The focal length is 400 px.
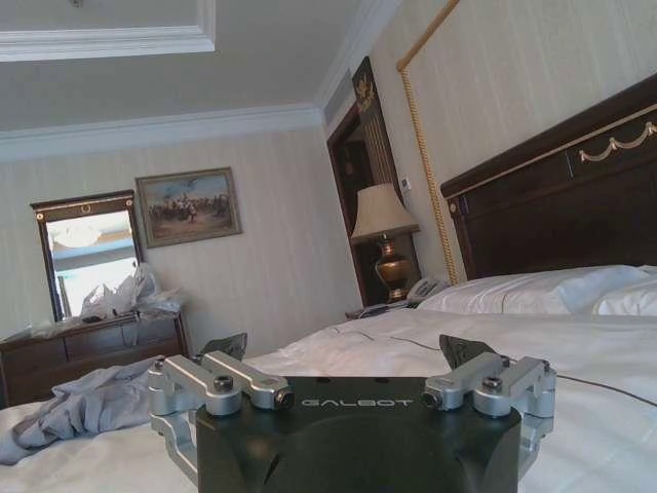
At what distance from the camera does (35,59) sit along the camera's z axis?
2.389 m

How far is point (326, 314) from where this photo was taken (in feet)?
12.158

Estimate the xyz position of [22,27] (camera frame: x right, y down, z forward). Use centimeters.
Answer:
(-173.9, -128.5, 230.6)

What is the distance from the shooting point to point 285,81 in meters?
3.385

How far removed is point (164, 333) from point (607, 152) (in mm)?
2755

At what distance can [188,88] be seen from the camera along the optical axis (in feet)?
10.322

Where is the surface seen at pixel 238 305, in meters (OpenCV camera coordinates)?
(-0.738, 0.491, 3.514)

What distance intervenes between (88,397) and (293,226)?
287.4 cm

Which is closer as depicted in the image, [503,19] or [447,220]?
[503,19]

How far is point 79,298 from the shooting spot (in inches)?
123.94

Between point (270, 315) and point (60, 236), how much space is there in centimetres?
181.2

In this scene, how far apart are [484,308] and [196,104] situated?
2.978 m

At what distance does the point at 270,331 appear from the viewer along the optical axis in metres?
3.555

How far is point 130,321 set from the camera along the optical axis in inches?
111.38

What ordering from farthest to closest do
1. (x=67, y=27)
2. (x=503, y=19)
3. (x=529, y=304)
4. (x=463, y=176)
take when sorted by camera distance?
(x=67, y=27) > (x=463, y=176) > (x=503, y=19) > (x=529, y=304)

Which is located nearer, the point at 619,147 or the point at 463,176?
the point at 619,147

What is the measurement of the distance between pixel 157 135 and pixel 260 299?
170.6 centimetres

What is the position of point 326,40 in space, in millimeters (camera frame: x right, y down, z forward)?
(28, -1538, 2941)

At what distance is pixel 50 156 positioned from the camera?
326.4 centimetres

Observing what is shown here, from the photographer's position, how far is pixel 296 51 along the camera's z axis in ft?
9.798

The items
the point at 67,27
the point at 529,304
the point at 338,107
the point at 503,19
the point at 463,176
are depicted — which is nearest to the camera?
the point at 529,304

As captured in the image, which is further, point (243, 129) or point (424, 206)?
point (243, 129)

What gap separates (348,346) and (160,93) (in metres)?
2.868
